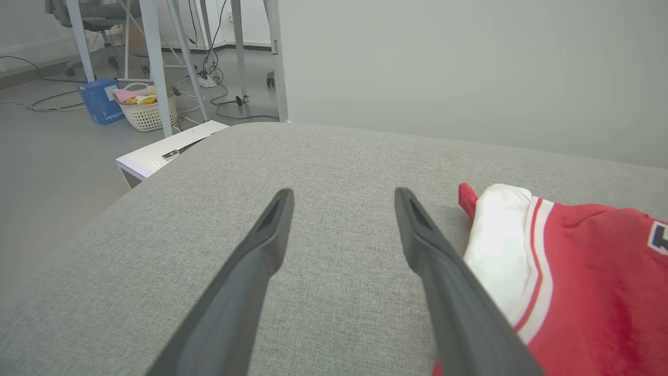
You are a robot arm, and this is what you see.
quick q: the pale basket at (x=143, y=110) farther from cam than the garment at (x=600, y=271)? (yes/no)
yes

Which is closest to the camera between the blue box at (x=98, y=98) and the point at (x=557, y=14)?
the point at (x=557, y=14)

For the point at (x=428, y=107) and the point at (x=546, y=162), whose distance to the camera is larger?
the point at (x=428, y=107)

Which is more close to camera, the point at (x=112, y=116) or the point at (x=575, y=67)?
the point at (x=575, y=67)

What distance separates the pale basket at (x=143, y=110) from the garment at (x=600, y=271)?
1.501 meters

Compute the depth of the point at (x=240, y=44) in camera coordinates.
1.388 meters

